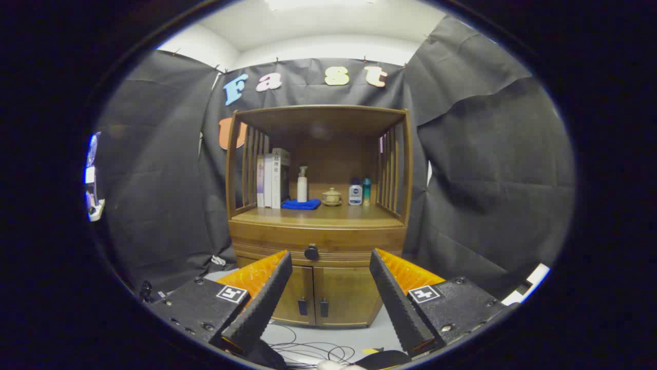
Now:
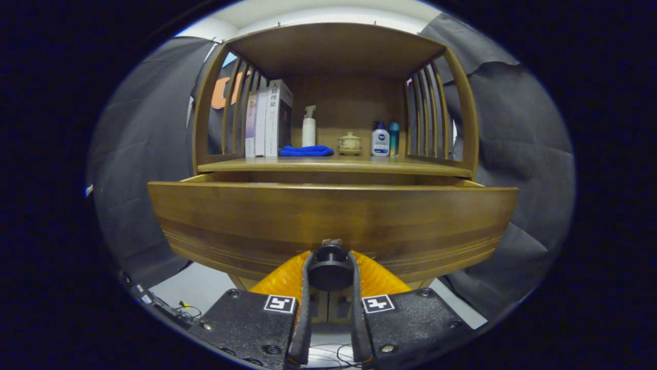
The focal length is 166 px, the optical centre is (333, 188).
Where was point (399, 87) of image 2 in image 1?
[375, 144]
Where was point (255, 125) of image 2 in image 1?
[264, 184]
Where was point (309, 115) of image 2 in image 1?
[302, 174]
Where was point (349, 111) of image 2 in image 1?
[333, 169]
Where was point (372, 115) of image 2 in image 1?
[350, 171]
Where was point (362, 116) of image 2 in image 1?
[342, 173]
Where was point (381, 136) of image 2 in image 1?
[355, 190]
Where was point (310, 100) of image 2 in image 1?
[303, 159]
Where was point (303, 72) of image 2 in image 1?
[297, 133]
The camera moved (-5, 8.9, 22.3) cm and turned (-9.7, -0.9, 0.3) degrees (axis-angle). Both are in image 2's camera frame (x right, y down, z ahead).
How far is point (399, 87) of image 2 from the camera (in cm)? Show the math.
In image 1: (375, 144)
Lens distortion: too large to triangulate
Depth ≈ 52.3 cm
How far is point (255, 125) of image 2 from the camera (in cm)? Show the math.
In image 1: (264, 184)
Lens distortion: too large to triangulate
Depth ≈ 41.9 cm
